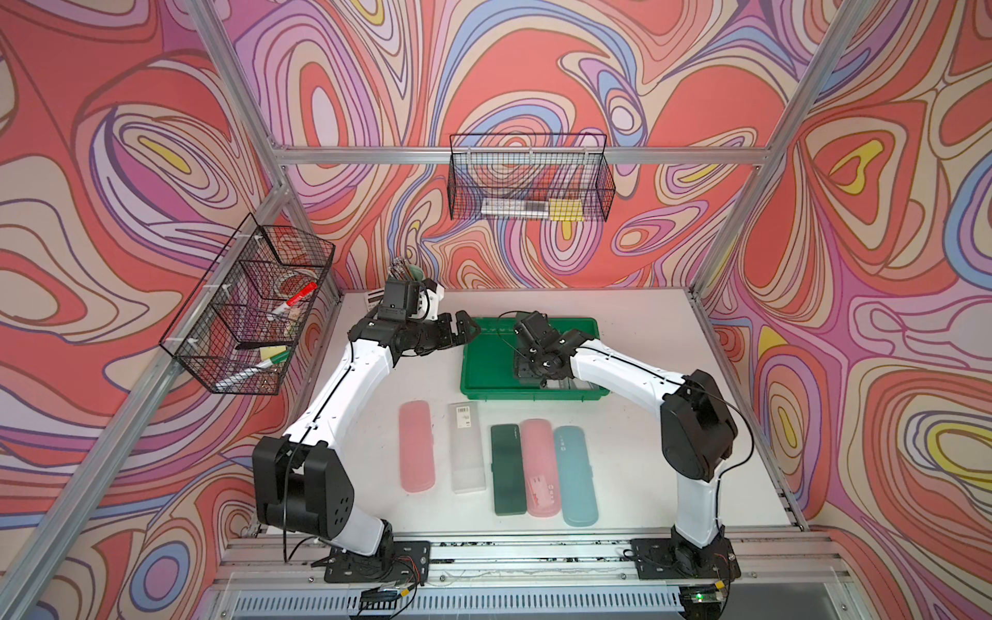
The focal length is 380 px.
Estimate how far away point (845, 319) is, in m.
0.73
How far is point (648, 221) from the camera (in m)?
1.09
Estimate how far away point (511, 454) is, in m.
0.87
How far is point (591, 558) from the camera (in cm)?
76.8
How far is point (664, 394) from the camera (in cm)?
52.1
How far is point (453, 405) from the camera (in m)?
0.96
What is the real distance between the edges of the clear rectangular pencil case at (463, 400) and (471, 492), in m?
0.21
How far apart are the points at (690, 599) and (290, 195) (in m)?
1.26
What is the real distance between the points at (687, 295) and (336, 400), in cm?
113.0
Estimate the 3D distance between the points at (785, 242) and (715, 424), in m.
0.60
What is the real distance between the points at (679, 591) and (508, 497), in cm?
36.4
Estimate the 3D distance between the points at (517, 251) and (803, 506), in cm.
94.6
